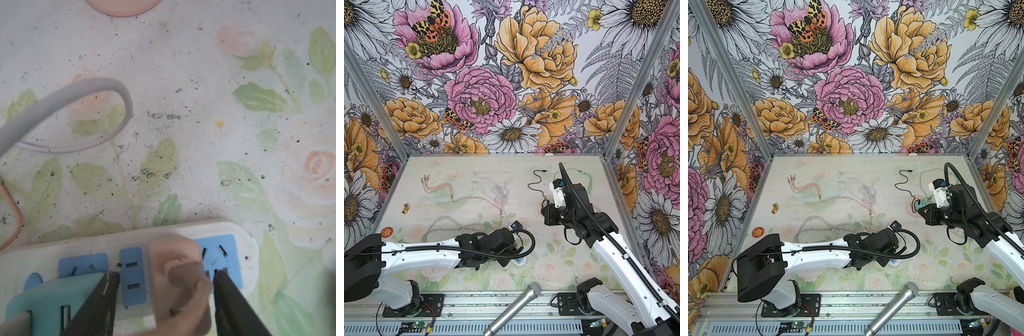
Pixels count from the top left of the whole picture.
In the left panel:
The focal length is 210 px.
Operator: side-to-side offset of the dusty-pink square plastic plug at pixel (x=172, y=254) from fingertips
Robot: 0.4cm right
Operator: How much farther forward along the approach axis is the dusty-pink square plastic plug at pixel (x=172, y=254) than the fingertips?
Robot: 1.0cm
